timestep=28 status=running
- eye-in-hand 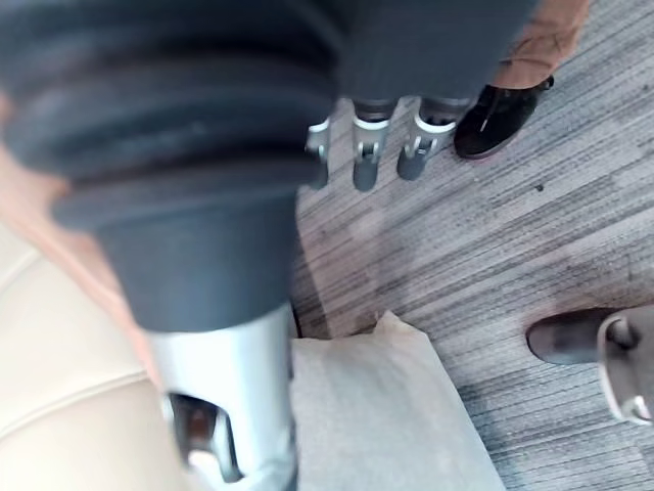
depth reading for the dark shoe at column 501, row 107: 18.4 in.
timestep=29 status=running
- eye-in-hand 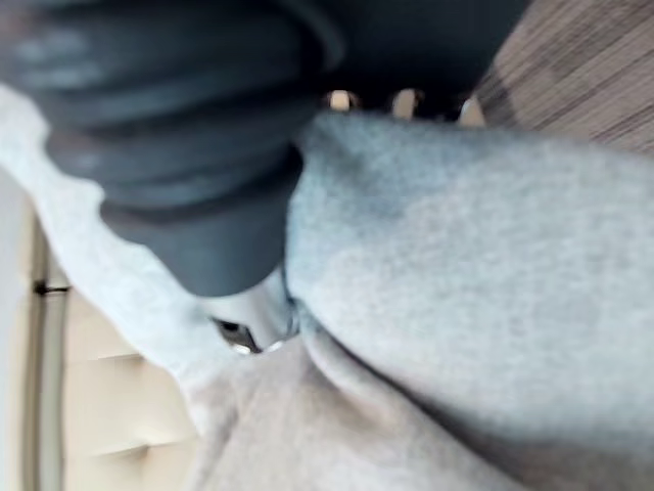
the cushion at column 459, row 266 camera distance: 2.5 in.
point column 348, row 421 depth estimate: 2.8 in.
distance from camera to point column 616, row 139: 16.2 in.
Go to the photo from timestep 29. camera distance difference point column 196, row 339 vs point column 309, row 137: 1.3 in.
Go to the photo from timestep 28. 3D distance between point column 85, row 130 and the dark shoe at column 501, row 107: 22.4 in.
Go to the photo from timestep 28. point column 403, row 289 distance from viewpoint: 20.2 in.
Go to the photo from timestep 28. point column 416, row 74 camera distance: 2.7 in.
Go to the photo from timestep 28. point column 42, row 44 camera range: 1.4 in.
